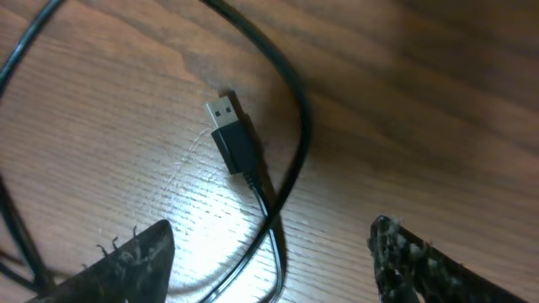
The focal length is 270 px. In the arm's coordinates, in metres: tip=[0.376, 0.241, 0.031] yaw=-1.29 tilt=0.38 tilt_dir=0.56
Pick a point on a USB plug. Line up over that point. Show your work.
USB plug: pixel (232, 139)
Spot straight below the gripper: (275, 219)
Offset right in the picture ≈ -0.017 m
Offset up in the picture ≈ 0.038 m
Picture right, in the arm's axes = (cos(yaw), sin(yaw)) = (cos(-1.29), sin(-1.29)) = (0.277, -0.961)
Picture up, in the arm's axes = (-sin(yaw), cos(yaw)) = (0.961, 0.277)
Move = offset right * picture right + offset up * picture up = -0.017 * (0.277, -0.961) + 0.038 * (0.961, 0.277) = (0.032, 0.027) m
Goal = tip + move = (0.376, 0.241) + (0.032, 0.027) = (0.408, 0.268) m
Length of the move = sqrt(0.032^2 + 0.027^2) = 0.042 m
Already lined up (within 0.02 m)? 0.042 >= 0.02, so no
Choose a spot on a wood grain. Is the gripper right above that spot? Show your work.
Wood grain: pixel (418, 68)
Spot straight below the gripper: (275, 219)
Offset right in the picture ≈ 0.060 m
Offset up in the picture ≈ 0.069 m
Picture right, in the arm's axes = (cos(yaw), sin(yaw)) = (cos(-1.29), sin(-1.29)) = (0.277, -0.961)
Picture up, in the arm's axes = (-sin(yaw), cos(yaw)) = (0.961, 0.277)
Move = offset right * picture right + offset up * picture up = 0.060 * (0.277, -0.961) + 0.069 * (0.961, 0.277) = (0.083, -0.039) m
Goal = tip + move = (0.376, 0.241) + (0.083, -0.039) = (0.459, 0.202) m
Length of the move = sqrt(0.083^2 + (-0.039)^2) = 0.092 m
Lined up (within 0.02 m)? 0.092 >= 0.02, so no
